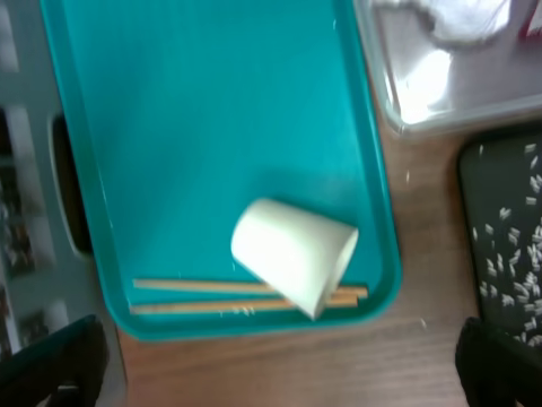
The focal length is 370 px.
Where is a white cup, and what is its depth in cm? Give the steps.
Location: (291, 244)
Opposite edges: (272, 287), (307, 212)
Apparent span = sqrt((307 - 272)**2 + (287 - 212)**2) = 83 px
Actual span ~ 6.3 cm
Distance = focal length * actual span / apparent span = 370 * 6.3 / 83 = 28.1 cm
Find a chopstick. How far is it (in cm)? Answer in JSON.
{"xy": [141, 283], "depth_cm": 38.5}
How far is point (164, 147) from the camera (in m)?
0.365
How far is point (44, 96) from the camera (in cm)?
36.7
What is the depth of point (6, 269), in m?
0.311
